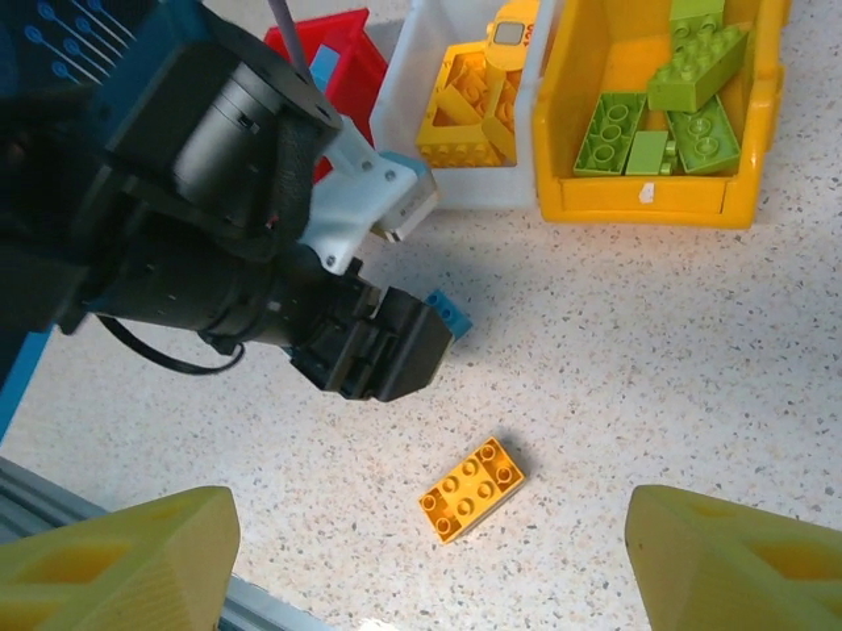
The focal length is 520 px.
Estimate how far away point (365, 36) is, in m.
0.42
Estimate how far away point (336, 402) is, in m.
0.40
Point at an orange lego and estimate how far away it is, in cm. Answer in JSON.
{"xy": [471, 489], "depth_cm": 30.6}
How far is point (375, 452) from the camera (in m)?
0.37
